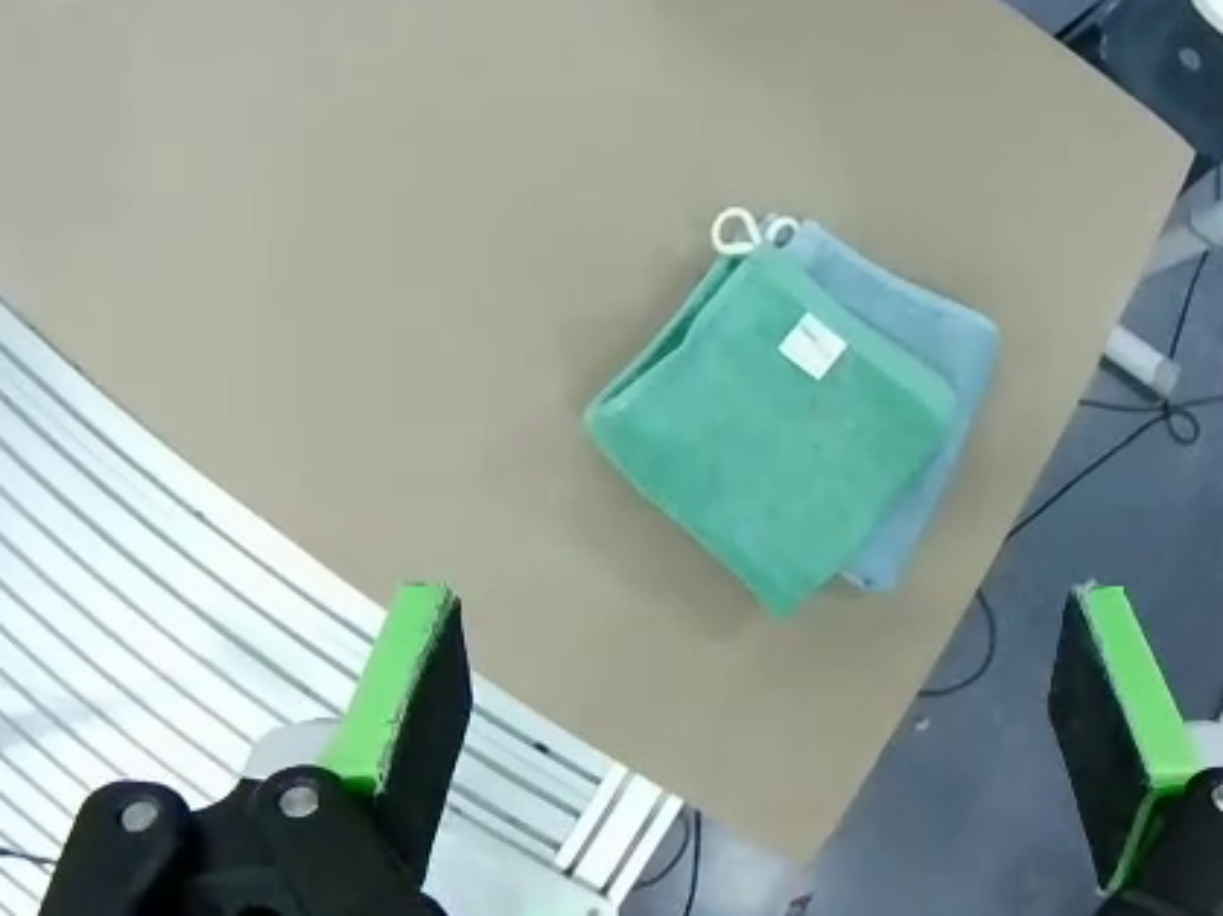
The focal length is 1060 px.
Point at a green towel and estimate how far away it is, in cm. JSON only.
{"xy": [769, 421], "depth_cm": 61.2}
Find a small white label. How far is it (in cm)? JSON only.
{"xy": [812, 348], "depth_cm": 63.7}
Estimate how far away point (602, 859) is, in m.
0.697
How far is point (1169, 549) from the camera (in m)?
1.654
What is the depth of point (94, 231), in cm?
58.8
